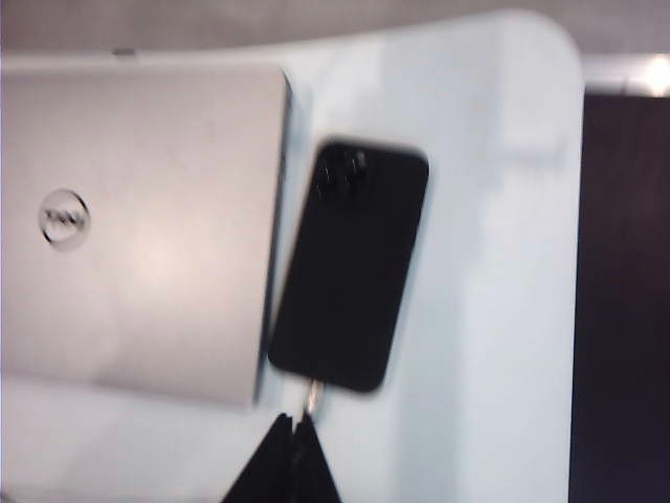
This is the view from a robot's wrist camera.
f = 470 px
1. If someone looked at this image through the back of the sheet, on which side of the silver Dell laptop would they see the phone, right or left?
left
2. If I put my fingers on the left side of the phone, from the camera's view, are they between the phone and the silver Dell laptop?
yes
